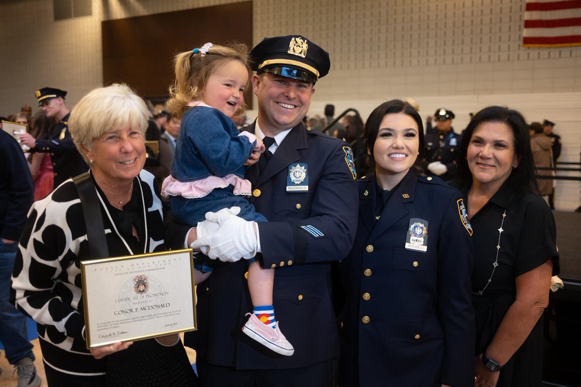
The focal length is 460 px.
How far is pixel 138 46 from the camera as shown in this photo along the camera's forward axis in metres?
14.5

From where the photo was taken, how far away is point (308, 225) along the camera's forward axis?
5.23ft

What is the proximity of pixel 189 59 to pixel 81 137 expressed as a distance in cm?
63

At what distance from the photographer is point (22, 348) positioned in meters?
3.19

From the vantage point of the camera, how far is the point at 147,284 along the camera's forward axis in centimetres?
143

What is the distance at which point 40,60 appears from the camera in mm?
16297

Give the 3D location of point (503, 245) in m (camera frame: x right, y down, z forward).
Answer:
(0.93, 0.23, 2.00)

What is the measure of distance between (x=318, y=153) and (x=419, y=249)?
565 millimetres

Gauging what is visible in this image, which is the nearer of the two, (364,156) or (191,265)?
(191,265)

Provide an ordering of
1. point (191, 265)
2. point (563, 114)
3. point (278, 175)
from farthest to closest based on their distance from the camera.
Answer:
point (563, 114), point (278, 175), point (191, 265)

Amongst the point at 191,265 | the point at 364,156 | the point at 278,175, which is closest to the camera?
the point at 191,265

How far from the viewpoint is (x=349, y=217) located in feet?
5.47

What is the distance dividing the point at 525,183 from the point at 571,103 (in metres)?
8.94

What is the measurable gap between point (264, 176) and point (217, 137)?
233mm

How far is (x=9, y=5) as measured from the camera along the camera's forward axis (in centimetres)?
1667

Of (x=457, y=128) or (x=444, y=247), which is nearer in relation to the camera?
(x=444, y=247)

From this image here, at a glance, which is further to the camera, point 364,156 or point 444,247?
point 364,156

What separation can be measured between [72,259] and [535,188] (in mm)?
2006

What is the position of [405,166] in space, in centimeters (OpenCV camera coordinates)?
(48, -11, 191)

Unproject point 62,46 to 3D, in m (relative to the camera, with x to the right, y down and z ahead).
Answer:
(-7.90, -5.11, 15.82)

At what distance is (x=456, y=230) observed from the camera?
1.84m

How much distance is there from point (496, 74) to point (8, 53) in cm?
1659

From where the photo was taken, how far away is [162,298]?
146 centimetres
